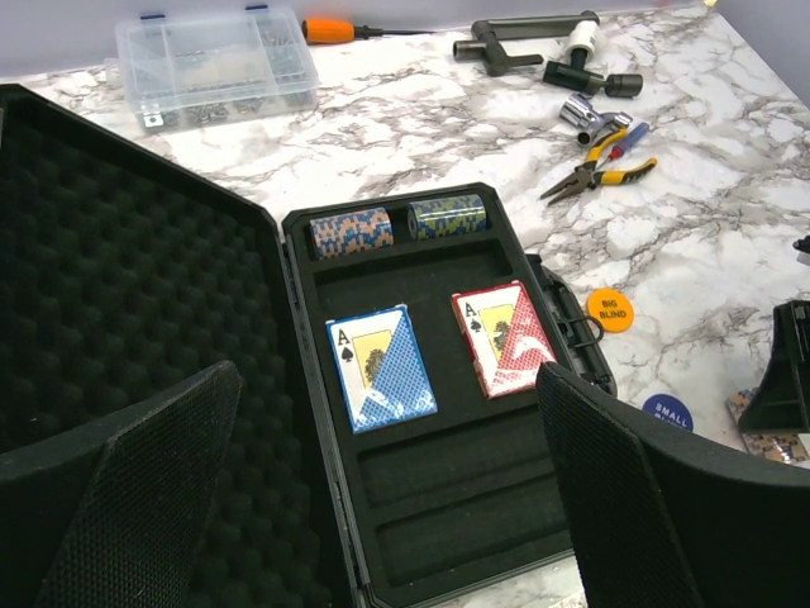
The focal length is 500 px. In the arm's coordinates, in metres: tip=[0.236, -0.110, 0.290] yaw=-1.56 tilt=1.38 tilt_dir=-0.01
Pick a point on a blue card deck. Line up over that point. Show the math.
Blue card deck: pixel (381, 367)
Spot straight below the gripper: (362, 493)
Error right in the picture: about 0.011 m
Error up in the picture: about 0.091 m
Picture right, in the arm's axes = (cos(yaw), sin(yaw)) = (cos(-1.56), sin(-1.56)) = (0.011, -1.000)
Picture up, in the arm's axes = (-sin(yaw), cos(yaw)) = (1.000, 0.011)
Move = error right * picture right + error up * picture up = 0.011 * (0.011, -1.000) + 0.091 * (1.000, 0.011) = (0.091, -0.010) m
Goal = tip + move = (0.236, -0.110) + (0.091, -0.010) = (0.327, -0.120) m
Distance to move = sqrt(0.091^2 + (-0.010)^2) = 0.092 m
Already lined up (within 0.02 m)? 0.092 >= 0.02, so no
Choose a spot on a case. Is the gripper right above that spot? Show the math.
Case: pixel (418, 512)
Spot straight below the gripper: (362, 493)
Error right in the picture: about 0.040 m
Error up in the picture: about -0.011 m
Picture right, in the arm's axes = (cos(yaw), sin(yaw)) = (cos(-1.56), sin(-1.56)) = (0.011, -1.000)
Picture up, in the arm's axes = (-sin(yaw), cos(yaw)) = (1.000, 0.011)
Move = error right * picture right + error up * picture up = 0.040 * (0.011, -1.000) + (-0.011) * (1.000, 0.011) = (-0.011, -0.040) m
Goal = tip + move = (0.236, -0.110) + (-0.011, -0.040) = (0.225, -0.150) m
Distance to move = sqrt((-0.011)^2 + (-0.040)^2) = 0.041 m
Lined up (within 0.02 m)? 0.041 >= 0.02, so no
